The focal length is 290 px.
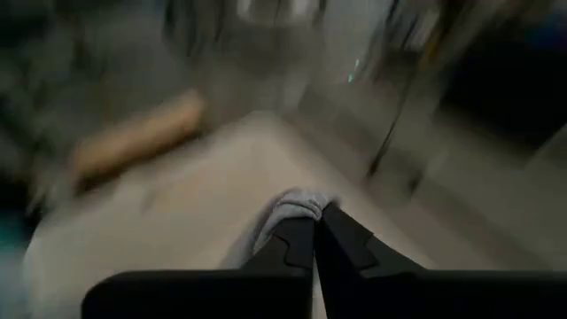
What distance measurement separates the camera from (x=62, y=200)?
22.30 inches

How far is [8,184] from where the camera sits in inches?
18.04

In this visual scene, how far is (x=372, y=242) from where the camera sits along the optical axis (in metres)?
0.069

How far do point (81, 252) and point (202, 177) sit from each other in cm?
15.2

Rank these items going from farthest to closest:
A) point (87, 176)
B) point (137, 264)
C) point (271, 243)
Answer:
point (87, 176)
point (137, 264)
point (271, 243)

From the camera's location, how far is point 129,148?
650 millimetres

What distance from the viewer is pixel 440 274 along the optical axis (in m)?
0.035

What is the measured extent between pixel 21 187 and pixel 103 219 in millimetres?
281

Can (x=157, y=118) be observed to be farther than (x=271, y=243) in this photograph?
Yes

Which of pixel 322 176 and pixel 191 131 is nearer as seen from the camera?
pixel 322 176

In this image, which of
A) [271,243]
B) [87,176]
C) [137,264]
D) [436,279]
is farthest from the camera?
[87,176]

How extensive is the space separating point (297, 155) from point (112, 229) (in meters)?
0.239

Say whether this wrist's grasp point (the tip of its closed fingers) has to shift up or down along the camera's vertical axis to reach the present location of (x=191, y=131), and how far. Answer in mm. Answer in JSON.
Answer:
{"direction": "up", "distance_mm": 90}

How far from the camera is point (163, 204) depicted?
0.348 metres

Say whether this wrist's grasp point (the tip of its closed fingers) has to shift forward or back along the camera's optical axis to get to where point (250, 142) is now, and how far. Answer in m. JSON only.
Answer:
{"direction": "forward", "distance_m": 0.286}

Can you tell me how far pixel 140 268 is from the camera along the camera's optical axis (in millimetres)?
314

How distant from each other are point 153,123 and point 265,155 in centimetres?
43.9

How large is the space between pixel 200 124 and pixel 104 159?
0.225 metres

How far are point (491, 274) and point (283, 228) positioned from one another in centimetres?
5.1

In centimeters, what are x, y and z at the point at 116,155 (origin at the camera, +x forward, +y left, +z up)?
(63.6, 37.8, 1.2)

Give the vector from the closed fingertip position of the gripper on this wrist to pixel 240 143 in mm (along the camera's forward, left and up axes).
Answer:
(284, 72, 43)

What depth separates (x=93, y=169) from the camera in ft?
1.999

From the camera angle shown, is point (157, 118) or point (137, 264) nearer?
point (137, 264)

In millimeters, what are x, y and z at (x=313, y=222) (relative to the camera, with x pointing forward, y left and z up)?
(82, -8, -18)

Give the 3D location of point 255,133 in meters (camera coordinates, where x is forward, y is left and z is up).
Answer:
(0.402, 0.042, 0.039)

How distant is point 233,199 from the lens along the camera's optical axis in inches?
14.16

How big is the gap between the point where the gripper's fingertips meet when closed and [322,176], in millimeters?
260
